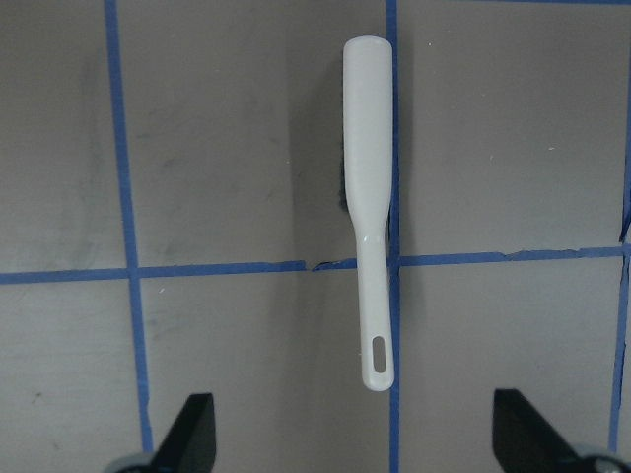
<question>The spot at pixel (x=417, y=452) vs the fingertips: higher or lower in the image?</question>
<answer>Lower.</answer>
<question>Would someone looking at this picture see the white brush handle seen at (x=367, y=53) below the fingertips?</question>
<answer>No.</answer>
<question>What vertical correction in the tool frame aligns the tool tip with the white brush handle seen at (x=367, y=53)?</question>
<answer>18.1 cm up.</answer>
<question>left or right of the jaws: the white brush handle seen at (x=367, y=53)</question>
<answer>Right.</answer>
